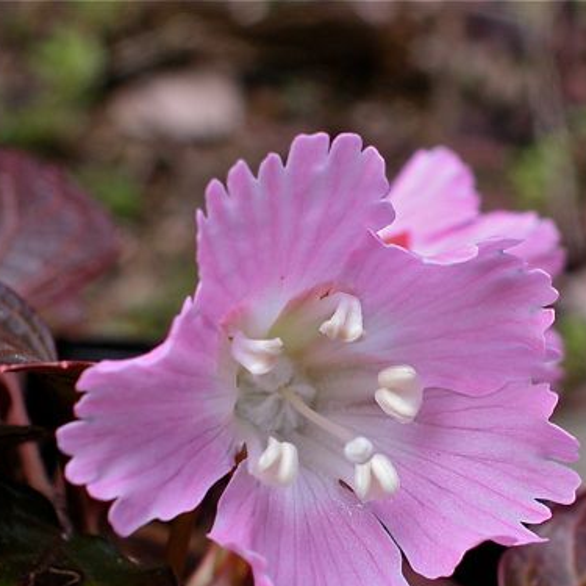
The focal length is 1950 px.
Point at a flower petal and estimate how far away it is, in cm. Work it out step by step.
Location: (469, 472)
Endpoints: (375, 513), (569, 435)
Apparent size = √((569 − 375)² + (513 − 435)²) = 209 px
True size ≈ 1.3 cm
Distance = focal length × true size / apparent size = 1950 × 1.3 / 209 = 12.1 cm
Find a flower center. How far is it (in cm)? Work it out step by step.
Location: (310, 391)
Endpoints: (283, 311), (363, 499)
Apparent size = √((363 − 283)² + (499 − 311)²) = 204 px
True size ≈ 1.3 cm
Distance = focal length × true size / apparent size = 1950 × 1.3 / 204 = 12.4 cm
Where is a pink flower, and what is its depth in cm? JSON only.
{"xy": [330, 402], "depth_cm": 12.5}
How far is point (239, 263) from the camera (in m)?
0.111
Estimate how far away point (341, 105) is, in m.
0.345
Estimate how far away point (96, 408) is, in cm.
10.6
